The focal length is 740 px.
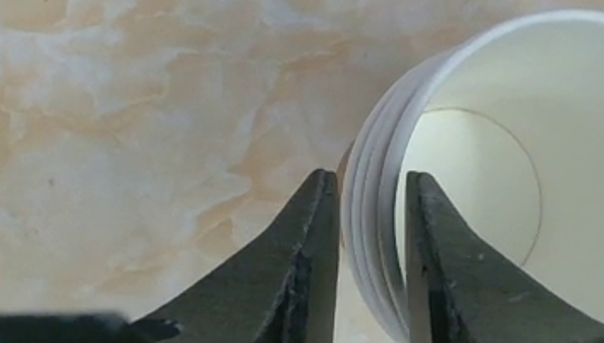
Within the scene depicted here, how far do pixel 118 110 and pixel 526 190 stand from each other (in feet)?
0.467

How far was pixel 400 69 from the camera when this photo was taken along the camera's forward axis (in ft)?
0.918

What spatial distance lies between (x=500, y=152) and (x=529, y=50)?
6.7 cm

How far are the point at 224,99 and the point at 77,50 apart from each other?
54mm

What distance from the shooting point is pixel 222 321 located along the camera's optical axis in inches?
3.14

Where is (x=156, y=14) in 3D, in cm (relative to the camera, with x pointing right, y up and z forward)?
(-5.2, 5.7, 26.8)

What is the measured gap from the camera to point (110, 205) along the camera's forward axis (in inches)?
10.43

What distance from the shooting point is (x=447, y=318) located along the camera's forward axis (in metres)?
0.080

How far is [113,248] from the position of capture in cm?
26.5

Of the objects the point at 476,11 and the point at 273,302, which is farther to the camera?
the point at 476,11

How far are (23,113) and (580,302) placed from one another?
19.1cm

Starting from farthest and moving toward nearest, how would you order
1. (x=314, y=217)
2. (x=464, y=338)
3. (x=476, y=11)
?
(x=476, y=11) > (x=314, y=217) > (x=464, y=338)

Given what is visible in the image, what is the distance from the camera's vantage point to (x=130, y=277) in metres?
0.266

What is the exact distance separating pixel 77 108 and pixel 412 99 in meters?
0.152

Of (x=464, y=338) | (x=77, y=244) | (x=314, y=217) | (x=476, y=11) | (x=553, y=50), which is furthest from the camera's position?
(x=476, y=11)

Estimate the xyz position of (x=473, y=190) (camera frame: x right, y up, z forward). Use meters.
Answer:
(0.055, -0.006, 0.232)

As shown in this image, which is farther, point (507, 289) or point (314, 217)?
point (314, 217)

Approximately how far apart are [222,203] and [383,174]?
129 mm

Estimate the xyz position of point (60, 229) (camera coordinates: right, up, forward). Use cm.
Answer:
(-8.1, -1.9, 26.3)

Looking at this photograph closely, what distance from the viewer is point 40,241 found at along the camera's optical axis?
0.262 m

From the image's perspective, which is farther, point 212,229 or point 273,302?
point 212,229

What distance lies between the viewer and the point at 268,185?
27.2cm

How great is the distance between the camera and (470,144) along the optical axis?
0.757 ft
